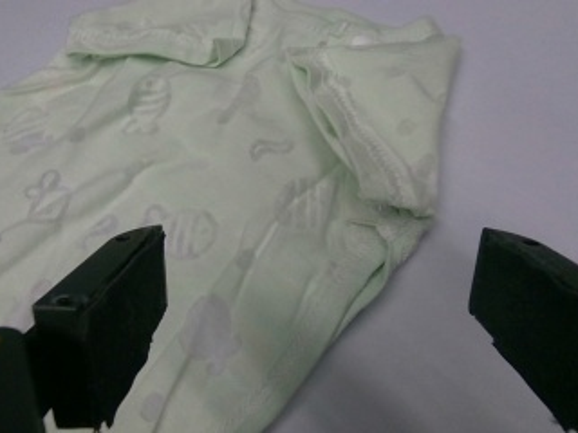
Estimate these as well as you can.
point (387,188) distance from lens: 5.6 inches
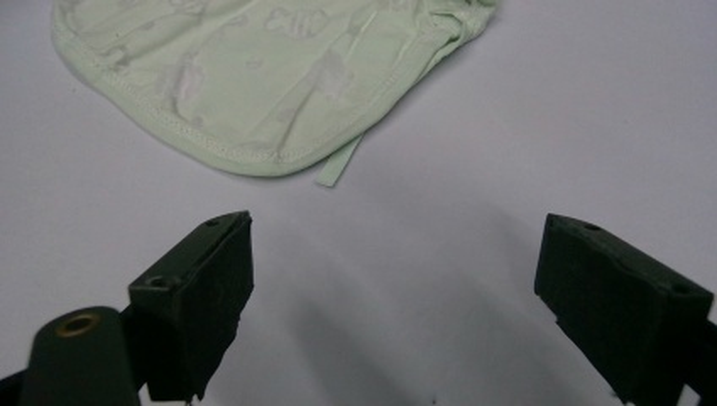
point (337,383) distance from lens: 4.2 inches
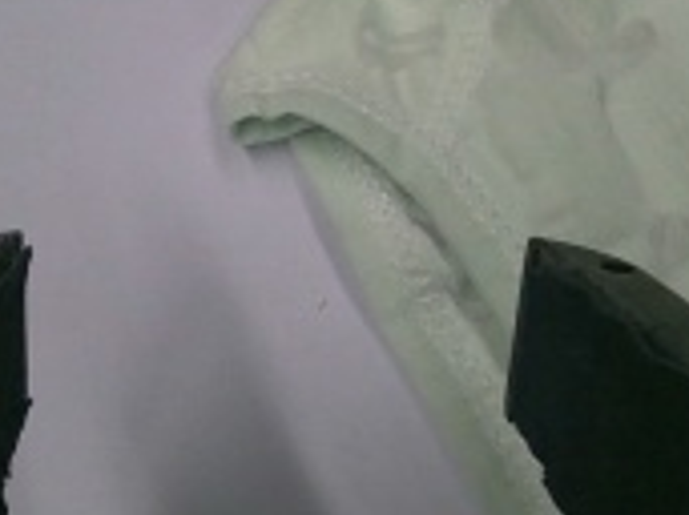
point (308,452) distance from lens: 5.0 inches
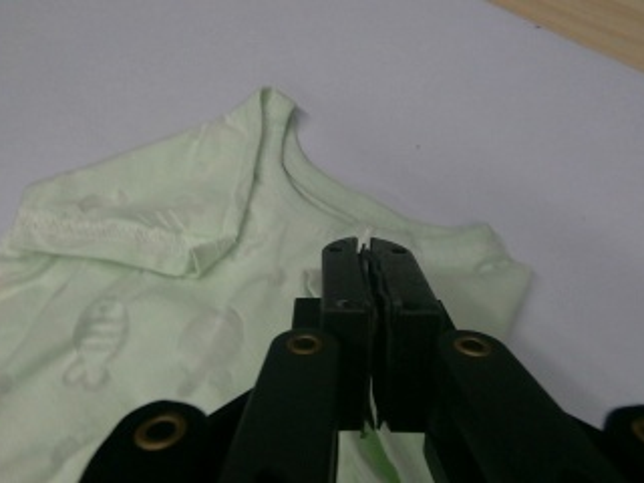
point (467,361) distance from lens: 2.6 inches
